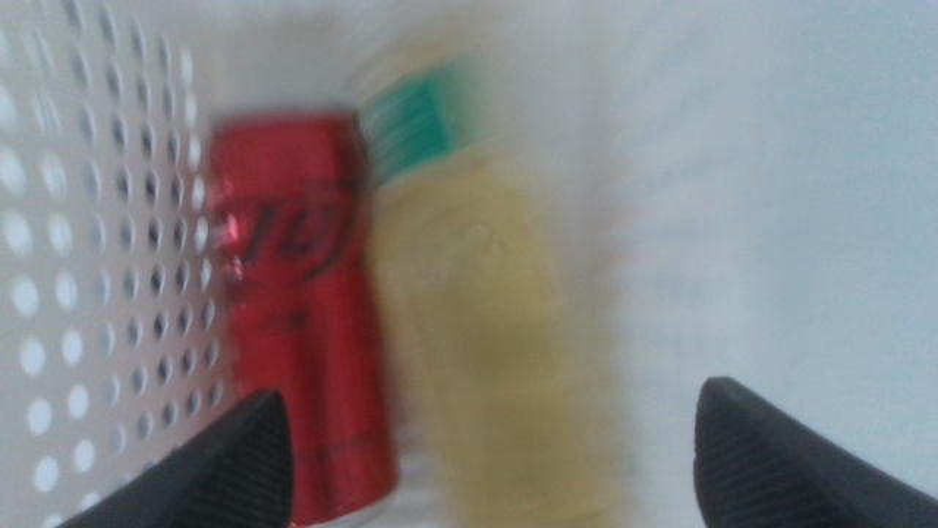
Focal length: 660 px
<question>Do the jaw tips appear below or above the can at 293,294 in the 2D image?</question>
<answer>below</answer>
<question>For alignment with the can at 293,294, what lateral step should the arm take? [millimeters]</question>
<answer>left: 63</answer>
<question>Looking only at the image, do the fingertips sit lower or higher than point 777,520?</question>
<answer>higher</answer>
